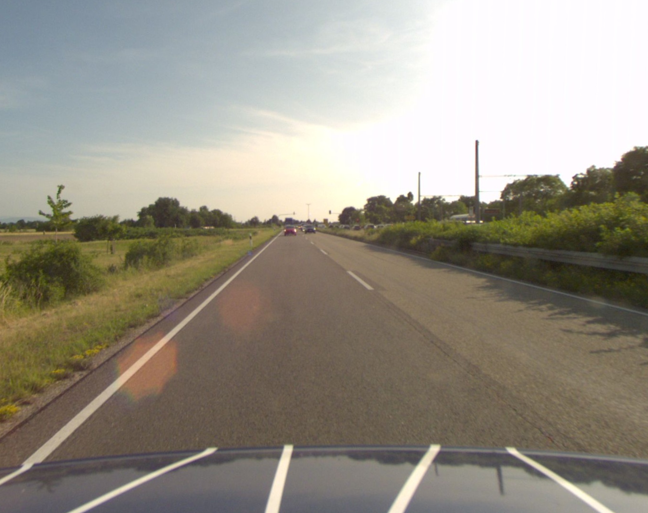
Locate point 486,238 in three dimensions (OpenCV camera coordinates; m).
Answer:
(5.37, -0.62, 15.11)

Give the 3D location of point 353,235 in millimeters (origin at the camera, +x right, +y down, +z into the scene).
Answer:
(2635, -2112, 42466)

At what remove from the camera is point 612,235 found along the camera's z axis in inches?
393

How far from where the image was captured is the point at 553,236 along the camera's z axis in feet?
34.6

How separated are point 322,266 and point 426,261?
14.3ft

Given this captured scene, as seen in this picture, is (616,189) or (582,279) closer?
(582,279)

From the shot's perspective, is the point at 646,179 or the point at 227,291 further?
the point at 646,179

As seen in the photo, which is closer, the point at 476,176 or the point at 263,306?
the point at 263,306

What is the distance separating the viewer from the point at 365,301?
9.31 metres

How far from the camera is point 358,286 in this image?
11.6 meters

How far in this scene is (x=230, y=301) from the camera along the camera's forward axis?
967 centimetres

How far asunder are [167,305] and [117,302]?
146cm

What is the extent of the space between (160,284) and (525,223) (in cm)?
1314

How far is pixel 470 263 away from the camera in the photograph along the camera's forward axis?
596 inches

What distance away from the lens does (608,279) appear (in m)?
9.62

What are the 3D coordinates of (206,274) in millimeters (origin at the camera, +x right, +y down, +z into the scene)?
(-4154, 621, 14842)

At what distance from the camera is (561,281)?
1003cm

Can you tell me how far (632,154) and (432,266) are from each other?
37.2 meters

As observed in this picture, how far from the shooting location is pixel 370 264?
1691 cm

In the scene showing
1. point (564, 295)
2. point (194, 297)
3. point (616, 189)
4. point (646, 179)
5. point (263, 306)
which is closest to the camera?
point (263, 306)

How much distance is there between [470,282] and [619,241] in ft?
12.6

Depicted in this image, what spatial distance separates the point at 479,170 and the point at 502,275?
42467 mm

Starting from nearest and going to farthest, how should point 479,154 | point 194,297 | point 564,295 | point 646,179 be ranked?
point 564,295 < point 194,297 < point 646,179 < point 479,154
